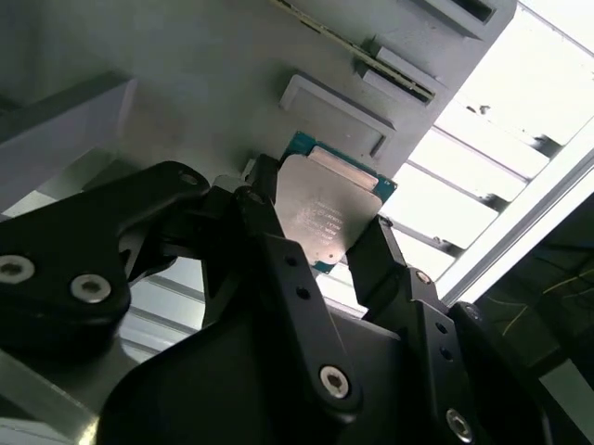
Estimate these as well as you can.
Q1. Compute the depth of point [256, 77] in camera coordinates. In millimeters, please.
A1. Somewhere near 179 mm.

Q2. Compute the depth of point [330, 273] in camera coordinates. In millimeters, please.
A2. Somewhere near 252 mm.

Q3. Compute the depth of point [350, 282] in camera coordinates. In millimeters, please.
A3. Somewhere near 256 mm.

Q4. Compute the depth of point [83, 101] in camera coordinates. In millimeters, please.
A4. Somewhere near 147 mm.

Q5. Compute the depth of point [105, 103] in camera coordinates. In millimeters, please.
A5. Somewhere near 165 mm.

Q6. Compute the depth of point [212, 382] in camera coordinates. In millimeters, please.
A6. Somewhere near 61 mm.

